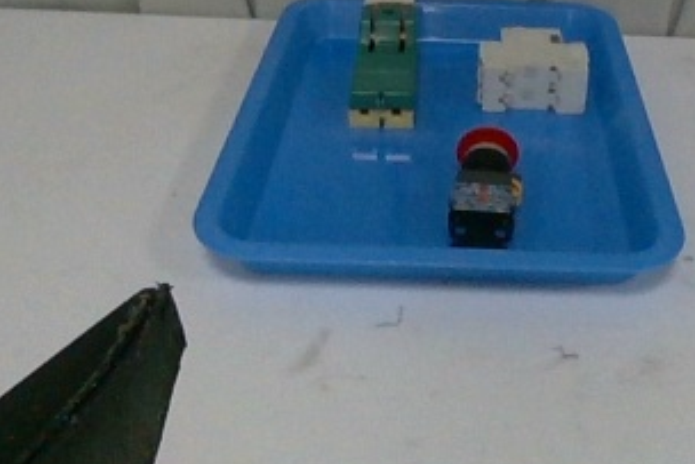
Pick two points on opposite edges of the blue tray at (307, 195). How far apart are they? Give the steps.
True size ≈ 25.7 cm
Endpoints: (230, 132), (655, 147)
Apparent size = √((655 − 230)² + (147 − 132)²) = 425 px
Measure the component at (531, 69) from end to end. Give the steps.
True size ≈ 7.5 cm
Endpoints: (478, 68), (588, 71)
Apparent size = √((588 − 478)² + (71 − 68)²) = 110 px
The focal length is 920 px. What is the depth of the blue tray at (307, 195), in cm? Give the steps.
Depth = focal length × true size ÷ apparent size = 920 × 25.7 ÷ 425 = 55.6 cm
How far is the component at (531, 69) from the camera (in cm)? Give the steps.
Depth = focal length × true size ÷ apparent size = 920 × 7.5 ÷ 110 = 62.7 cm
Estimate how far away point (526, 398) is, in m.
0.426
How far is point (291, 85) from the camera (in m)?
0.645
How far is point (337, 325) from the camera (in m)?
0.463
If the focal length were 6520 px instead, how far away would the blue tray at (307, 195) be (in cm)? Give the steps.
Depth = focal length × true size ÷ apparent size = 6520 × 25.7 ÷ 425 = 394.3 cm
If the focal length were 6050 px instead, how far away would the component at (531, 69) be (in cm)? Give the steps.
Depth = focal length × true size ÷ apparent size = 6050 × 7.5 ÷ 110 = 412.5 cm
